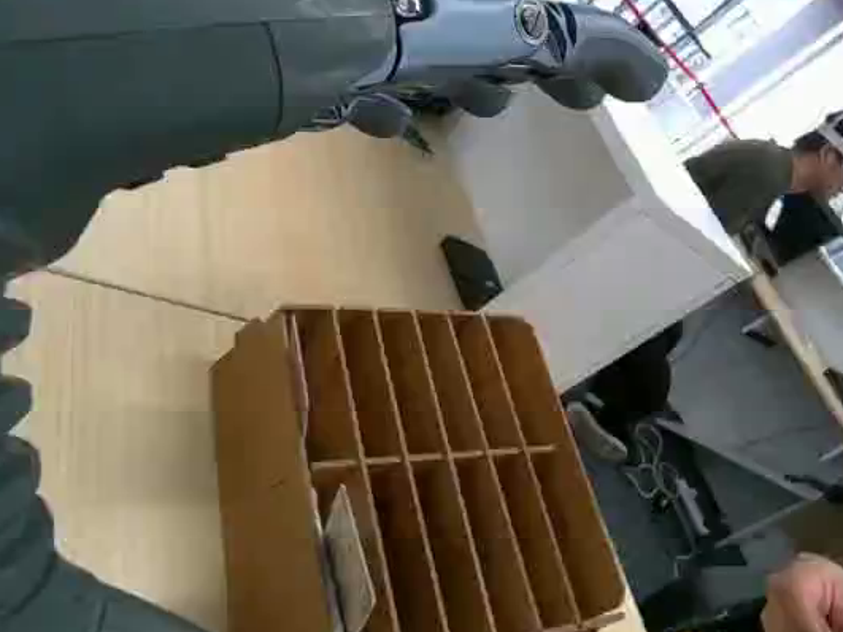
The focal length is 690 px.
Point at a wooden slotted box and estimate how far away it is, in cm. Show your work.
Location: (442, 440)
Opposite edges: (219, 474), (585, 474)
Span in the image = 585 - 219 = 366 px
Actual span ≈ 21.5 cm
Distance = focal length × actual span / span in the image = 690 × 21.5 / 366 = 40.5 cm
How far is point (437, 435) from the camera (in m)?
0.41
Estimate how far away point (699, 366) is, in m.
2.53
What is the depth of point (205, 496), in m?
0.38
